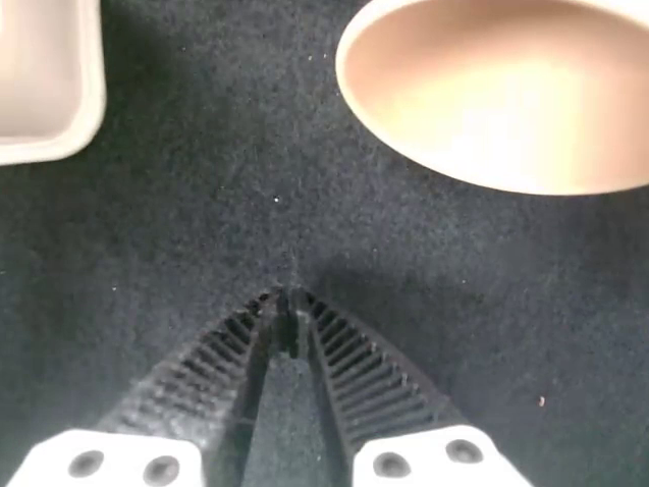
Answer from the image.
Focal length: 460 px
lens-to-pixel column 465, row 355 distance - 141 millimeters.
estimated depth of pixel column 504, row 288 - 141 millimeters.
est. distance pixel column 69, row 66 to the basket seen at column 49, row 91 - 11 millimeters.
